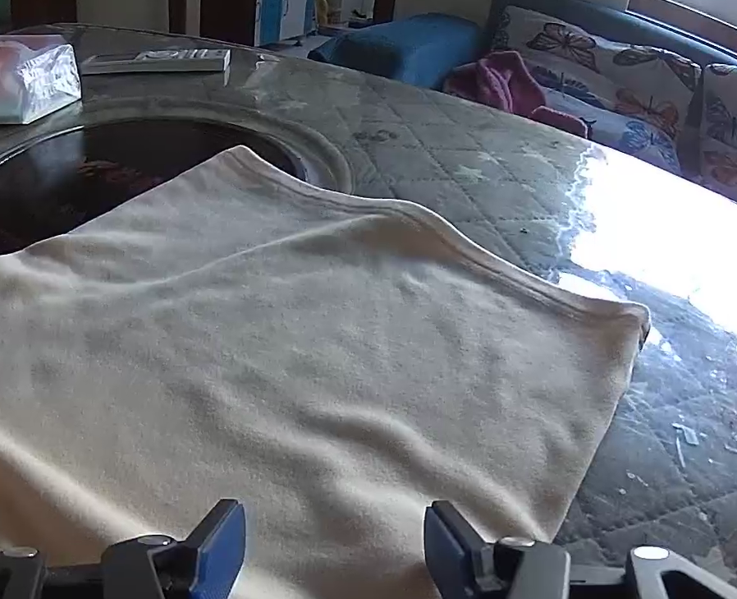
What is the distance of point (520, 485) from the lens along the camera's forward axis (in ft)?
0.675

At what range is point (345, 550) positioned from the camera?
0.175 metres

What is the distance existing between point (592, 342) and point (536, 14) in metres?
1.655

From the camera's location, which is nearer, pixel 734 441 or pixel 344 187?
pixel 734 441

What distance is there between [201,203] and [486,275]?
0.553 ft

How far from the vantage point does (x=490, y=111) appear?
22.70 inches

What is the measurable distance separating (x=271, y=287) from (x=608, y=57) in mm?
1619

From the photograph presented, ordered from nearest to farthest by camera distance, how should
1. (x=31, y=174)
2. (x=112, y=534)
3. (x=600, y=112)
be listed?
1. (x=112, y=534)
2. (x=31, y=174)
3. (x=600, y=112)

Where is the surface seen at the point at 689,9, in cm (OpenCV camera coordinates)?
(112.3, -103.9, 174.5)

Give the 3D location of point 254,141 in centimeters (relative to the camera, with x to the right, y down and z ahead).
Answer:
(-8.4, -11.9, 43.9)

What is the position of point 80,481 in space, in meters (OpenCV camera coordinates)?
(-0.097, 0.060, 0.183)

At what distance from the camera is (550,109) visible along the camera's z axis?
4.647ft

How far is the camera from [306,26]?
341.7 cm

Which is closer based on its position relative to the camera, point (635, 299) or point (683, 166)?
point (635, 299)

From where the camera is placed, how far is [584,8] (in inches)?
63.83

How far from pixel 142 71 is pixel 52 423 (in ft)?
1.580

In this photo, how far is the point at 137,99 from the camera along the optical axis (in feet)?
1.644

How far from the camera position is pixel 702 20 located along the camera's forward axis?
1737 mm

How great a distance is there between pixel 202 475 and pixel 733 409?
251mm

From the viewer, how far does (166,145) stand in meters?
0.427

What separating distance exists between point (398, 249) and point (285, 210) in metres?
0.075

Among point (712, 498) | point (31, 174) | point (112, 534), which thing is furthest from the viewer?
point (31, 174)
